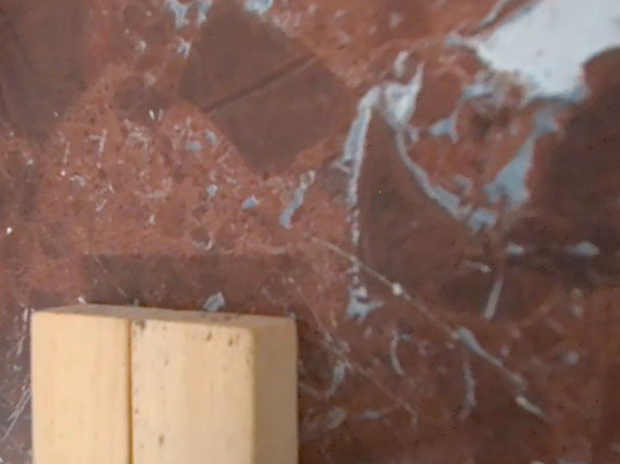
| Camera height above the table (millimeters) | 91 |
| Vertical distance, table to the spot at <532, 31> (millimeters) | 0 |
